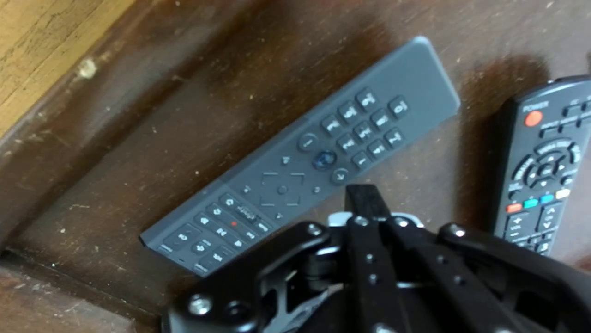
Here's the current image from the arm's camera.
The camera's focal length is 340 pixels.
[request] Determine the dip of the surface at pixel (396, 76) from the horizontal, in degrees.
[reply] 4
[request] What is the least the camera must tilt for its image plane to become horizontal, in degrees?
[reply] 35
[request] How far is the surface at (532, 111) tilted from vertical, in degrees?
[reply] 84
